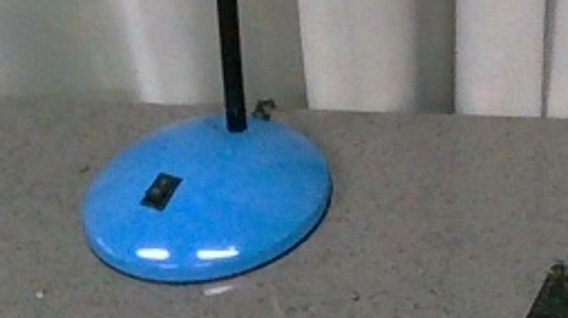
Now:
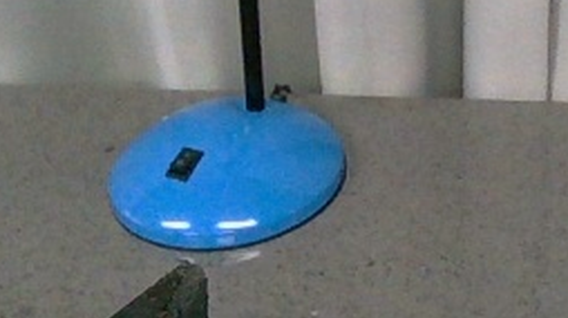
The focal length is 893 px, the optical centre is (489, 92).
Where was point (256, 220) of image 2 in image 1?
[237, 249]
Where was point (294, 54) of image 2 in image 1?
[278, 67]
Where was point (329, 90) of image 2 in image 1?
[315, 104]
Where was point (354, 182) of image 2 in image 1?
[340, 207]
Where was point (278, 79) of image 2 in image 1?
[261, 94]
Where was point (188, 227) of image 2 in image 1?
[166, 257]
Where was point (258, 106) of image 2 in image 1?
[239, 126]
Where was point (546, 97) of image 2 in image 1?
[541, 113]
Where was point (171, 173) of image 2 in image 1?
[146, 202]
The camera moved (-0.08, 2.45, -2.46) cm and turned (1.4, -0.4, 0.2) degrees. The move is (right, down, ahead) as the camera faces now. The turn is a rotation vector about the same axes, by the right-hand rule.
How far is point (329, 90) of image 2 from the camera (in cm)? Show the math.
In image 1: (315, 104)
Lens distortion: small
With the camera's turn undone = (315, 104) rotated by (-1.4, 0.4, -0.2) degrees = (321, 126)
Disparity in y = 126 - 90 = 36 px
Pixels from centre = 126 - 92 = 34 px
Depth = (focal length · move down - pixels from centre · move ahead) / disparity = (893 · 2.45 - 34 · (-2.46)) / 36 = (2187.85 - (-83.64)) / 36 = 2271.49 / 36 = 63.1 cm
